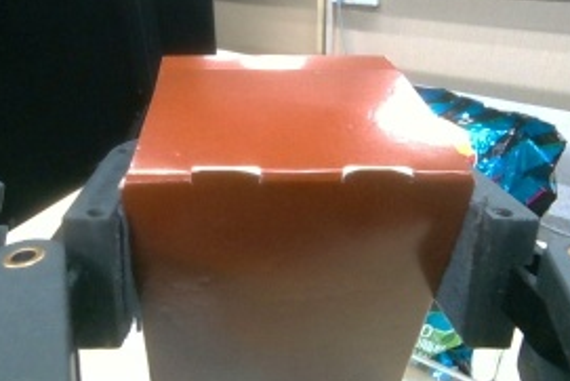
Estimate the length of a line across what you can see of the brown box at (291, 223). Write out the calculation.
Physical size ≈ 5.5 cm
Edges: (131, 223), (461, 223)
Apparent size = 461 - 131 = 330 px
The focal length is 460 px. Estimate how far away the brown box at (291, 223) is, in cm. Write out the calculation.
Distance = focal length · physical size / apparent size = 460 · 5.5 / 330 = 7.7 cm
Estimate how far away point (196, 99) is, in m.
0.092
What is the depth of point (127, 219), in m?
0.074
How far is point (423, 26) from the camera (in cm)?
151.4
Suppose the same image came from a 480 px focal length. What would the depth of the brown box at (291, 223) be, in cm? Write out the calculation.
Distance = focal length · physical size / apparent size = 480 · 5.5 / 330 = 8.0 cm
